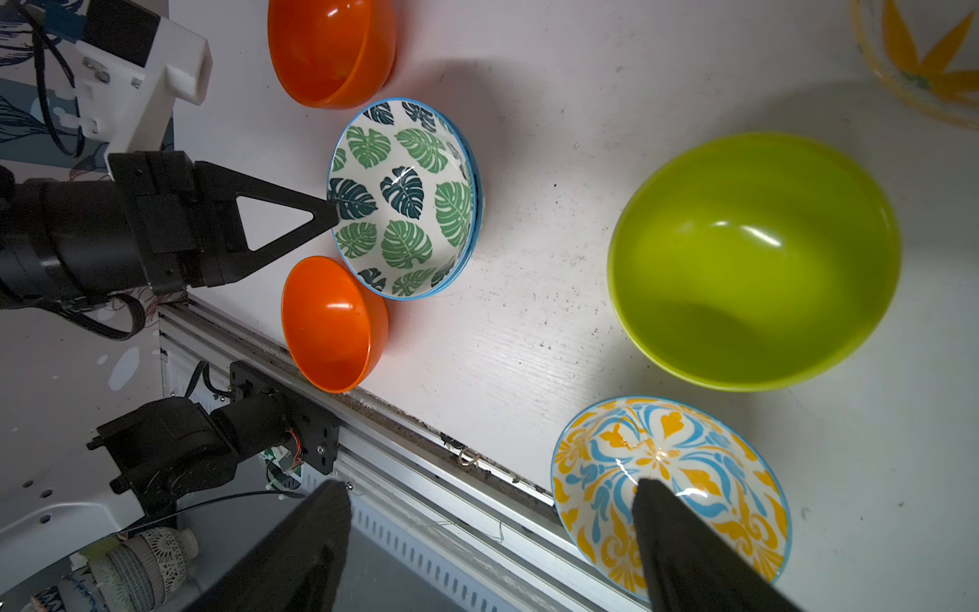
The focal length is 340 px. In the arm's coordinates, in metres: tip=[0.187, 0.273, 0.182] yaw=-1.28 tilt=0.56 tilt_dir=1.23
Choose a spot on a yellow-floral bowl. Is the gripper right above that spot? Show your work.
Yellow-floral bowl: pixel (634, 438)
Where the gripper would land: (599, 347)
Gap right in the picture: about 0.027 m
Gap up in the picture: about -0.056 m
Picture right, in the arm's axes = (cos(yaw), sin(yaw)) = (cos(-1.28), sin(-1.28)) = (0.287, -0.958)
Picture up, in the arm's axes = (-sin(yaw), cos(yaw)) = (0.958, 0.287)
Move = gap right * picture right + gap up * picture up = 0.027 * (0.287, -0.958) + (-0.056) * (0.958, 0.287) = (-0.046, -0.042) m
Goal = tip + move = (0.187, 0.273) + (-0.046, -0.042) = (0.141, 0.231) m
Length of the move = sqrt((-0.046)^2 + (-0.042)^2) = 0.062 m
Lined up (within 0.02 m)? 0.062 >= 0.02, so no
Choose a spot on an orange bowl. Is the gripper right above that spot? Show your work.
Orange bowl: pixel (334, 317)
Where the gripper would land: (599, 347)
Gap right in the picture: about -0.238 m
Gap up in the picture: about 0.003 m
Picture right, in the arm's axes = (cos(yaw), sin(yaw)) = (cos(-1.28), sin(-1.28)) = (0.287, -0.958)
Picture up, in the arm's axes = (-sin(yaw), cos(yaw)) = (0.958, 0.287)
Move = gap right * picture right + gap up * picture up = -0.238 * (0.287, -0.958) + 0.003 * (0.958, 0.287) = (-0.065, 0.229) m
Goal = tip + move = (0.187, 0.273) + (-0.065, 0.229) = (0.122, 0.502) m
Length of the move = sqrt((-0.065)^2 + 0.229^2) = 0.238 m
Lined up (within 0.02 m)? 0.238 >= 0.02, so no
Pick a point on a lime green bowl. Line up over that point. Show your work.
Lime green bowl: pixel (756, 247)
Where the gripper would land: (599, 347)
Gap right in the picture: about 0.083 m
Gap up in the picture: about 0.067 m
Picture right, in the arm's axes = (cos(yaw), sin(yaw)) = (cos(-1.28), sin(-1.28)) = (0.287, -0.958)
Picture up, in the arm's axes = (-sin(yaw), cos(yaw)) = (0.958, 0.287)
Move = gap right * picture right + gap up * picture up = 0.083 * (0.287, -0.958) + 0.067 * (0.958, 0.287) = (0.088, -0.060) m
Goal = tip + move = (0.187, 0.273) + (0.088, -0.060) = (0.275, 0.213) m
Length of the move = sqrt(0.088^2 + (-0.060)^2) = 0.107 m
Already lined up (within 0.02 m)? 0.107 >= 0.02, so no
